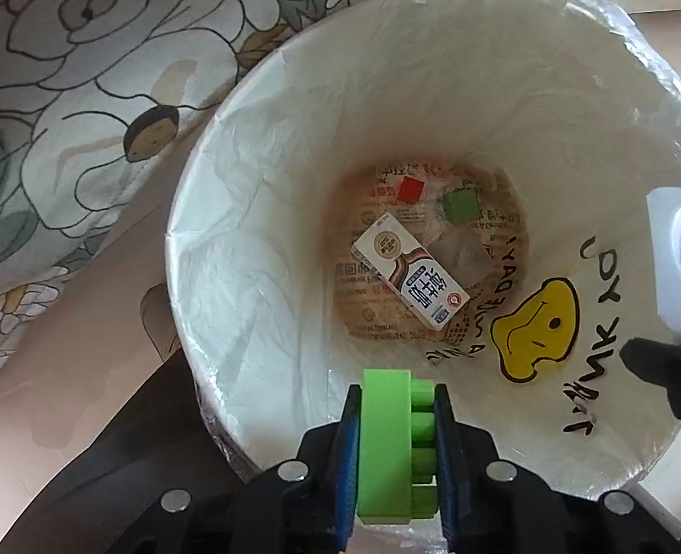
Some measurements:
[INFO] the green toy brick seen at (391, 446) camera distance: 0.094 metres
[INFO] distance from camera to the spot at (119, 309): 0.463 metres
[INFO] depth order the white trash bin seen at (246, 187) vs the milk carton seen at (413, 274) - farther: the milk carton
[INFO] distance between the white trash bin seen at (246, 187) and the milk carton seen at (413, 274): 0.231 metres
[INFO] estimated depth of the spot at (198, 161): 0.130 metres
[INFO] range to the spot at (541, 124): 0.210 metres
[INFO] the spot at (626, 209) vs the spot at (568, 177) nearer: the spot at (626, 209)
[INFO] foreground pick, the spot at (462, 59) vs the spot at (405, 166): the spot at (462, 59)
